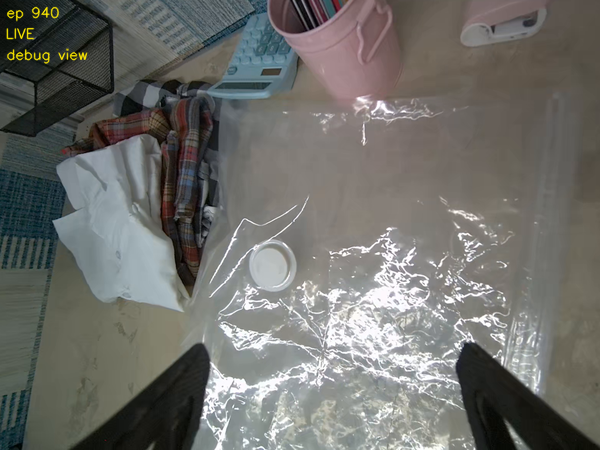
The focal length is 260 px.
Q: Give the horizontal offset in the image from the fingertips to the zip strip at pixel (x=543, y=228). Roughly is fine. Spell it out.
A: Seventeen centimetres right.
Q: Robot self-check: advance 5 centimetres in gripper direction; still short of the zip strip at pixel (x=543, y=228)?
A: Yes.
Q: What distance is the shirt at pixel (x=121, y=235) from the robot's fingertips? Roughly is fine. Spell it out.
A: Thirty-eight centimetres.
